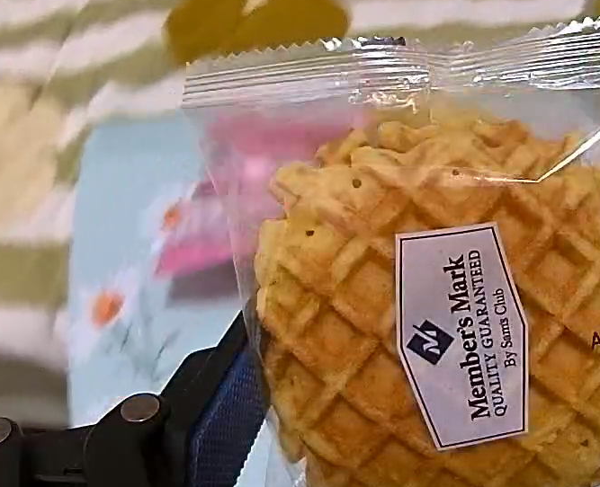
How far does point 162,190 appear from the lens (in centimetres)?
36.9

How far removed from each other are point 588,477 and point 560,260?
49 millimetres

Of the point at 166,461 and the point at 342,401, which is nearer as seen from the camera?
the point at 166,461

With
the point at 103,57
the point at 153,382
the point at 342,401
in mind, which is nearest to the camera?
the point at 342,401

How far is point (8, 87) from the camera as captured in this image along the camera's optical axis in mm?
660

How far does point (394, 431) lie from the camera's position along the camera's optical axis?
10.1 centimetres

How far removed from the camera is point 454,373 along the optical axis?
0.320 ft

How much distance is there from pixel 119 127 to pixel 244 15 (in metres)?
0.385

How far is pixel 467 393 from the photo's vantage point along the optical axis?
0.319 feet

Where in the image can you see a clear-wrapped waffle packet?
[455, 325]

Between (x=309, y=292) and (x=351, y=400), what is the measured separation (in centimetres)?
2.2

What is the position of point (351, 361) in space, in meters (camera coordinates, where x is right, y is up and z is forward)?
(0.009, -0.022, 0.102)

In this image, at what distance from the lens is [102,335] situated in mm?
320

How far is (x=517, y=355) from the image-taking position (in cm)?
9.5

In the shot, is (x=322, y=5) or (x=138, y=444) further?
(x=322, y=5)

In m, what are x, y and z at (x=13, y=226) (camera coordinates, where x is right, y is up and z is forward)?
(-0.308, 0.005, 0.534)

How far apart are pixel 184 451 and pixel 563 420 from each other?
0.070 metres

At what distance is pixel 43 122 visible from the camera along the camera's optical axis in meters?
0.629
